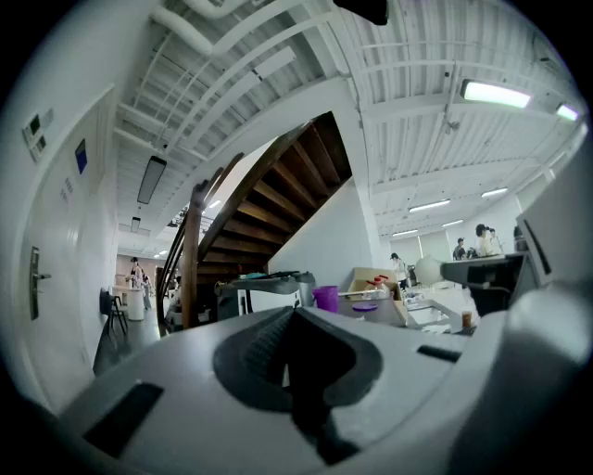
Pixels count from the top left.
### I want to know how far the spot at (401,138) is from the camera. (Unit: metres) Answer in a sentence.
From the lens, the spot at (401,138) is about 1.34 meters away.

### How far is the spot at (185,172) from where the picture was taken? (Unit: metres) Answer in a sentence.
Judging by eye, the spot at (185,172) is 1.61 meters from the camera.

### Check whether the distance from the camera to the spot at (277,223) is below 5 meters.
yes

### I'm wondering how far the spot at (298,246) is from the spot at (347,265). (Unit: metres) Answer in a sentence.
The distance from the spot at (347,265) to the spot at (298,246) is 0.82 meters.

